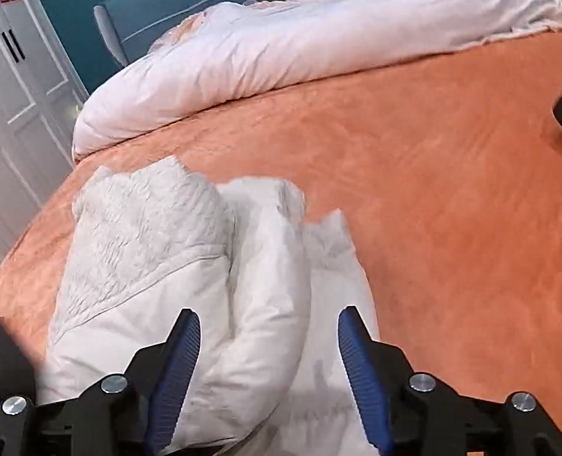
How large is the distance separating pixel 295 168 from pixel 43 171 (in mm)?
1642

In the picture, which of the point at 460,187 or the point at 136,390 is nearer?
the point at 136,390

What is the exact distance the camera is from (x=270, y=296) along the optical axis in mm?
217

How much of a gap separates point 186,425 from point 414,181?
0.388 metres

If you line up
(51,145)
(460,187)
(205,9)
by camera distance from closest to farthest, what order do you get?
(460,187) < (205,9) < (51,145)

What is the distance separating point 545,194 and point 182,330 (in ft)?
1.377

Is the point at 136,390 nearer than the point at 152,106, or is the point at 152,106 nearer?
the point at 136,390

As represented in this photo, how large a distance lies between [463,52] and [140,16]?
5.266ft

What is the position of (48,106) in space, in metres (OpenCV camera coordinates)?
(-1.343, -0.706, 1.657)

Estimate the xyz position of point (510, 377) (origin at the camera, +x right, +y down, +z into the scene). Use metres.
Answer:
(0.180, 0.116, 0.217)

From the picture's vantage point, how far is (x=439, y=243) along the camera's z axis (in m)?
0.349

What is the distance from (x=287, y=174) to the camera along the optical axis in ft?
1.842

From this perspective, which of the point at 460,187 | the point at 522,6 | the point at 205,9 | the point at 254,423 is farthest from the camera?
the point at 205,9

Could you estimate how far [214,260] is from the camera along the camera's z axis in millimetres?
230

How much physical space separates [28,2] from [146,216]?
7.752ft

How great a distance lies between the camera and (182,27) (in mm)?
1425

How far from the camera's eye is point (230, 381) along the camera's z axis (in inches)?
7.47

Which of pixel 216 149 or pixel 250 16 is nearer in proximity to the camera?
pixel 216 149

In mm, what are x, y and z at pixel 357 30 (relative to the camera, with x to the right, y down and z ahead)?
(194, -491, 778)

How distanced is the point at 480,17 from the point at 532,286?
825mm

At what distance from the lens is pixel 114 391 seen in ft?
0.236

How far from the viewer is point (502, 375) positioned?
0.221 m

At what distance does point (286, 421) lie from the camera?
0.224 m
